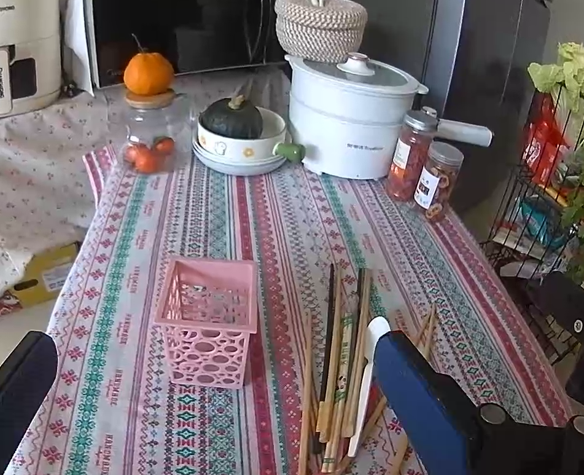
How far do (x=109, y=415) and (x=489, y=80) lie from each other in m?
1.089

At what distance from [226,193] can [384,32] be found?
57.6cm

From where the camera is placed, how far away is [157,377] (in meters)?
0.326

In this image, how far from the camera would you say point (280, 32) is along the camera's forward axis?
0.611 meters

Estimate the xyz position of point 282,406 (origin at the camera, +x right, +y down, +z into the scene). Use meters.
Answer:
(-0.004, 0.156, 0.326)

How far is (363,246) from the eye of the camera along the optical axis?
530mm

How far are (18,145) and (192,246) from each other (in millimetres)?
431

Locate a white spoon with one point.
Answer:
(366, 367)

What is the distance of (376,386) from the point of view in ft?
1.162

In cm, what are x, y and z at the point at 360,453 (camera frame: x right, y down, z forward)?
(7.0, 19.1, 29.6)

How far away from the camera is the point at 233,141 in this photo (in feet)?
1.861

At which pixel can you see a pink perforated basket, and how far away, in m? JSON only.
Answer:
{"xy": [209, 327], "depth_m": 0.266}

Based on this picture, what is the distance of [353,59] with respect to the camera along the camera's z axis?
60.0 centimetres

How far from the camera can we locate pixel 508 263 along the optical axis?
0.660 m

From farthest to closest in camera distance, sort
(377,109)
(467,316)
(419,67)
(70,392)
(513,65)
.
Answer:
1. (513,65)
2. (419,67)
3. (377,109)
4. (467,316)
5. (70,392)

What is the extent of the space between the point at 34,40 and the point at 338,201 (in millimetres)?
615

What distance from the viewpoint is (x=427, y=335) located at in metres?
0.411

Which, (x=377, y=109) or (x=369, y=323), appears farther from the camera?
(x=377, y=109)

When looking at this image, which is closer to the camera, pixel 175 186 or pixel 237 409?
pixel 237 409
